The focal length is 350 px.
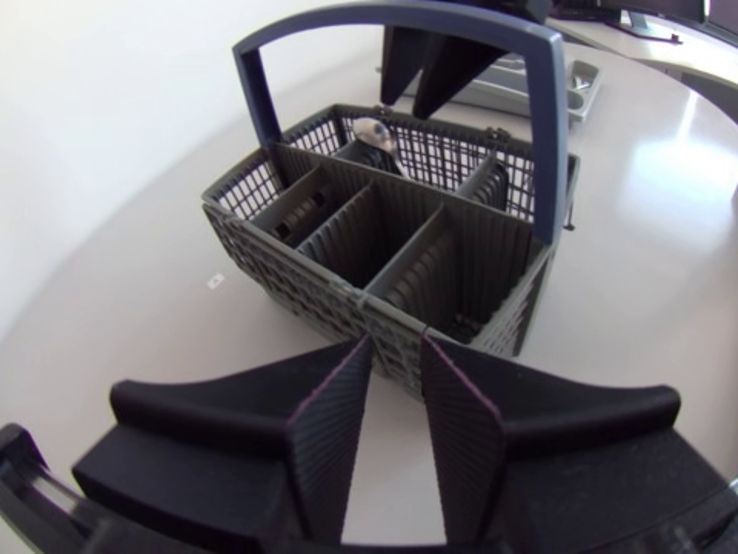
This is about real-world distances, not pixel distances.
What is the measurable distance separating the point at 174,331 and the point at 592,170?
49.9 cm

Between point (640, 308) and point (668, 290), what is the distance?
0.042 m

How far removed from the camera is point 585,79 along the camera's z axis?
1.629 ft

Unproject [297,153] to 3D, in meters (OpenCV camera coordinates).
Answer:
(-0.054, -0.091, 0.243)

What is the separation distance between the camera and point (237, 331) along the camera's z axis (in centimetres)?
29.8

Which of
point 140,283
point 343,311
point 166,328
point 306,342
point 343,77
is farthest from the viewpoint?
point 343,77

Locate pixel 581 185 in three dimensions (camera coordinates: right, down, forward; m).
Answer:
(0.236, -0.099, 0.326)

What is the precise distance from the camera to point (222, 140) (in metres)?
0.600

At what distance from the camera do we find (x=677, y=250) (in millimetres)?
243

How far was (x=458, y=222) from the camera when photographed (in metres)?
0.187

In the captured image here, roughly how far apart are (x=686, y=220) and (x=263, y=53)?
2.641 feet

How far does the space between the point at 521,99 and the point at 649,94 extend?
1.182 feet

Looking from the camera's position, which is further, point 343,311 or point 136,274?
point 136,274

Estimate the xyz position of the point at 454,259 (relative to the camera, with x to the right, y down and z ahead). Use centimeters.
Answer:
(5.0, -1.0, 20.1)

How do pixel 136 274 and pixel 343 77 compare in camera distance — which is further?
pixel 343 77

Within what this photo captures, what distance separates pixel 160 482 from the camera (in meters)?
0.033

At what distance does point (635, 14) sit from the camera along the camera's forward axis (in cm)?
79.3

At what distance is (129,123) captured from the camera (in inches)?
19.05

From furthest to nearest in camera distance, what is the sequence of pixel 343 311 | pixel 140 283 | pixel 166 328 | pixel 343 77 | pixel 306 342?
pixel 343 77
pixel 140 283
pixel 166 328
pixel 306 342
pixel 343 311

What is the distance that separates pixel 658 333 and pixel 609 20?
150.5 centimetres

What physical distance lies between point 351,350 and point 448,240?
123 mm

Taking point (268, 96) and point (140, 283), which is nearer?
point (268, 96)

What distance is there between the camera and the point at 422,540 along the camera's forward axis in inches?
6.53
